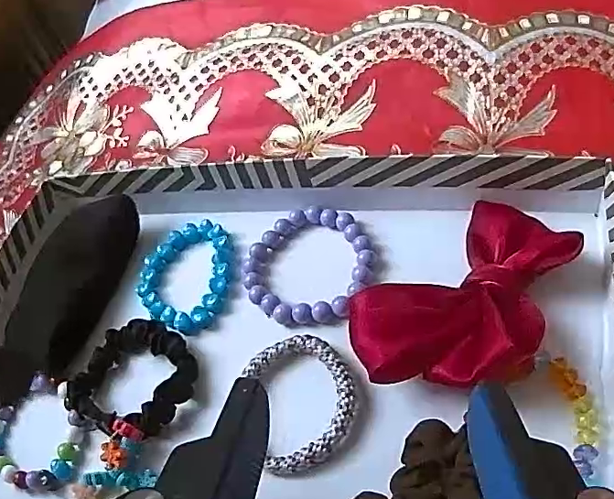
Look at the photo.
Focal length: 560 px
1. camera to the spot at x=161, y=368 distance pls
[m]
0.263
2. What depth would a depth sensor at the camera report for the spot at x=506, y=452, in m?
0.090
3. If you stretched a string from the spot at x=319, y=128 straight to the spot at x=430, y=491, how long would it be, in m?
0.229
4. How far off is the spot at x=321, y=242 from whoever took this picture, in m?
0.282
5. Which is further into the scene, the spot at x=16, y=146 or the spot at x=201, y=360?
spot at x=16, y=146
6. What depth does the camera see the spot at x=430, y=491 at, in m?
0.173
7. distance from camera to the spot at x=319, y=128, in m?
0.339
